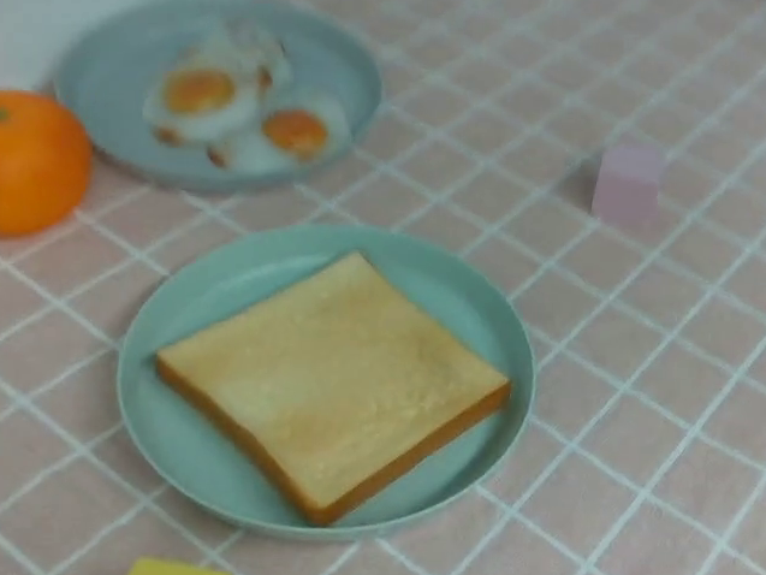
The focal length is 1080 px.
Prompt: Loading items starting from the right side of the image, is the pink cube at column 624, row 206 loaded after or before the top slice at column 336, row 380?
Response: before

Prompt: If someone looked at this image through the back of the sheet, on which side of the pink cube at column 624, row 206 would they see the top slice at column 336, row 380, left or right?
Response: right

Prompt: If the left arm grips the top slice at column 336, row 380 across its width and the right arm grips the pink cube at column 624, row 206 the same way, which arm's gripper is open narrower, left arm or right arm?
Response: right arm

